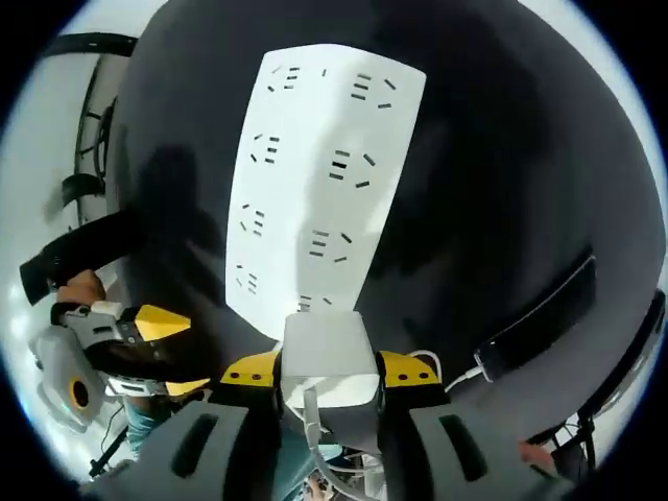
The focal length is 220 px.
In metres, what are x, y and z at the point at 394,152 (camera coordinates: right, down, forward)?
(0.032, -0.050, 0.105)

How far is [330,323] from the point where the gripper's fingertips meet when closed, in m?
0.026

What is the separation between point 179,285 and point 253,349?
0.120 meters

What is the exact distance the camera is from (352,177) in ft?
0.363

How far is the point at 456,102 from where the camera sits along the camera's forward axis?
104 millimetres

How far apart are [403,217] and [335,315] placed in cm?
7.7

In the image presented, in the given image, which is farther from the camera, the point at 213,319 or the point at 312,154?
the point at 213,319

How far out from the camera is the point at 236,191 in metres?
0.135

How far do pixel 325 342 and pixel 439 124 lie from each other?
5.70 inches

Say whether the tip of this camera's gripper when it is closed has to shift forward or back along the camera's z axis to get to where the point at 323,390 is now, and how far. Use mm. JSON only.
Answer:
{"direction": "back", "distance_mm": 44}

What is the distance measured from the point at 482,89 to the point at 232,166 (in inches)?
7.82

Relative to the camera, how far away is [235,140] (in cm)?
14.9

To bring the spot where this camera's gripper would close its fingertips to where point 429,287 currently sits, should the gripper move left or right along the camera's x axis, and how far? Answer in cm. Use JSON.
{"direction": "right", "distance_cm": 6.1}

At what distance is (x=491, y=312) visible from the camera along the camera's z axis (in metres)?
0.146

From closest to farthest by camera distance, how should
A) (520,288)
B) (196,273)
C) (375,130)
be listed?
1. (375,130)
2. (520,288)
3. (196,273)

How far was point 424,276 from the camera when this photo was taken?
0.494 ft

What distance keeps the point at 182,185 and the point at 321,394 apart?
0.212 m

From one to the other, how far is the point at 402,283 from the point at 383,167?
87 millimetres

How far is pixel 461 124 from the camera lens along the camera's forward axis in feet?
0.358

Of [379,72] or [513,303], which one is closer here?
[379,72]

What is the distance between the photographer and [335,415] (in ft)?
0.779

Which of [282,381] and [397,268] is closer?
[282,381]

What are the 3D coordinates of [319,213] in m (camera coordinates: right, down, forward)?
(-0.007, -0.020, 0.124)

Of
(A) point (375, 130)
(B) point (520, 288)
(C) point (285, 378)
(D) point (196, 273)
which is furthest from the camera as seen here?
(D) point (196, 273)

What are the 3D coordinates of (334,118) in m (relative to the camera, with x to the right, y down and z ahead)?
(0.001, -0.068, 0.101)

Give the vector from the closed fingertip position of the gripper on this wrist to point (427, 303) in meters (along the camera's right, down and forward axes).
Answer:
(0.062, -0.013, 0.029)

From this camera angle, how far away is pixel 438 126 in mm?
114
